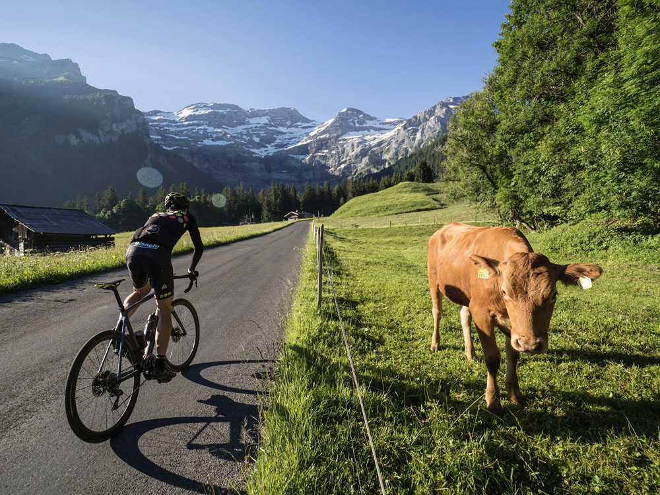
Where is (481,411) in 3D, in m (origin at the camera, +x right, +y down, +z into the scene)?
(1.92, 2.08, 3.33)

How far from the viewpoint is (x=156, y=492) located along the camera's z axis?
7.96 ft

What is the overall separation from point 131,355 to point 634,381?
276 inches

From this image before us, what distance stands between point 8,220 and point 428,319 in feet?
163

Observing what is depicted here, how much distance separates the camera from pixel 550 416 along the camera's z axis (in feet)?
10.5

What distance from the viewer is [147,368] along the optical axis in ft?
11.9

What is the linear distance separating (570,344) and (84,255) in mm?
19418

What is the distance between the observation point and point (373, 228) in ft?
146

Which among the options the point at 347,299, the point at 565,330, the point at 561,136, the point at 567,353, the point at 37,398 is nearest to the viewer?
the point at 37,398

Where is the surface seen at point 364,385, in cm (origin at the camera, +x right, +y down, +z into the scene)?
(46, 185, 352)

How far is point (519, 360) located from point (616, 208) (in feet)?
41.9

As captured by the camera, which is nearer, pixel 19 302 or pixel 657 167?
pixel 19 302

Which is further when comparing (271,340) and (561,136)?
(561,136)

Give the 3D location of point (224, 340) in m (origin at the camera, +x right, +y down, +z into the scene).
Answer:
(-2.22, 1.96, 5.53)

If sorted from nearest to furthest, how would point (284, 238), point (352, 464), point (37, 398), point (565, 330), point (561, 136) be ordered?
point (352, 464), point (37, 398), point (565, 330), point (561, 136), point (284, 238)

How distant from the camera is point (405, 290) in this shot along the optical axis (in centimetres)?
878

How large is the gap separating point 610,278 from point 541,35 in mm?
16299

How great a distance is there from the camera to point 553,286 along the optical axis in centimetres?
278

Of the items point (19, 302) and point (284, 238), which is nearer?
point (19, 302)

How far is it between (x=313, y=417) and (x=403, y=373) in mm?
1733

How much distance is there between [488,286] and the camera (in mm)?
3494

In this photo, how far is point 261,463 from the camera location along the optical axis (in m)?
2.37

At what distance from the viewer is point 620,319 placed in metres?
5.90
